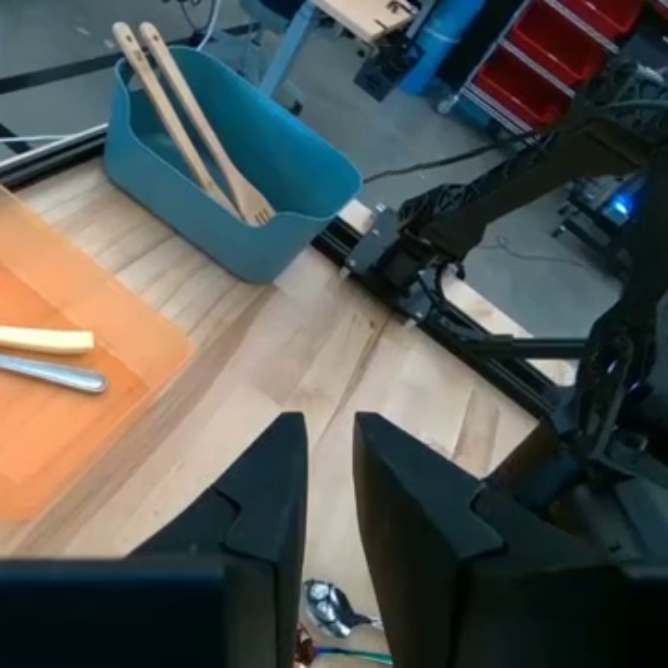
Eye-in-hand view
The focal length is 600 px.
If the knife at (64,342) stays put and the silver utensil at (333,613) is nudged so they separate, which way is the silver utensil at (333,613) nudged, right or left, as the camera sees it?
=> Right
Sweeping across the image from its left edge, which of the silver utensil at (333,613) or the knife at (64,342) would the gripper draw level with first?
=> The knife
If you cropped rows off the bottom of the photo one at a time, which of the silver utensil at (333,613) or the knife at (64,342) would disappear first?
=> The silver utensil
